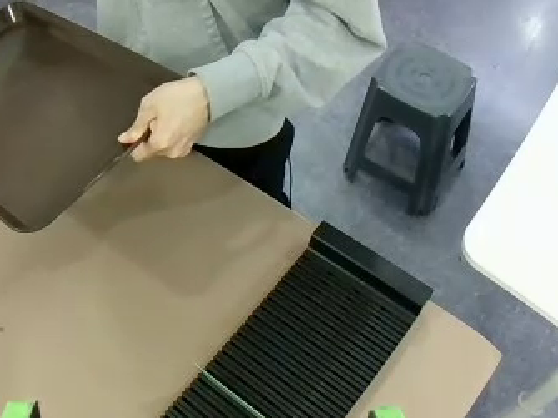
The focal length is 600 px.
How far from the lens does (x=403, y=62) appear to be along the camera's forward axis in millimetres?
1718

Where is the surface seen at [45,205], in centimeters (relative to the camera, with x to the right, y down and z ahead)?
(-26.7, -0.6, 64.7)

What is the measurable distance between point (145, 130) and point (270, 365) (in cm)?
32.4

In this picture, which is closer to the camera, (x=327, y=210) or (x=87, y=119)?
(x=87, y=119)

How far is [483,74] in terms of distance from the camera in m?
2.245

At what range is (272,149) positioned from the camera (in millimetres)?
1058

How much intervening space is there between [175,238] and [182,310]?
0.115 meters

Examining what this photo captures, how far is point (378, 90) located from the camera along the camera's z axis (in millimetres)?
1670

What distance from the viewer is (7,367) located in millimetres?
740

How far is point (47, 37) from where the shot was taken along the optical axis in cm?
83.4

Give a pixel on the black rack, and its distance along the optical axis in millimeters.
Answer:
(312, 338), 742 millimeters

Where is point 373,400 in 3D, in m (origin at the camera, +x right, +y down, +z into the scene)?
(0.122, 0.234, 0.705)

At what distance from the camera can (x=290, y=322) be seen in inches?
29.76

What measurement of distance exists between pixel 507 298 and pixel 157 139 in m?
1.404

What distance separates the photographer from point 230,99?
2.259ft

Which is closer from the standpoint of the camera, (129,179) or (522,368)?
(129,179)

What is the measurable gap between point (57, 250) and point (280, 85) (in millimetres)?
411

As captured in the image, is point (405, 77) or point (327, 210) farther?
point (327, 210)
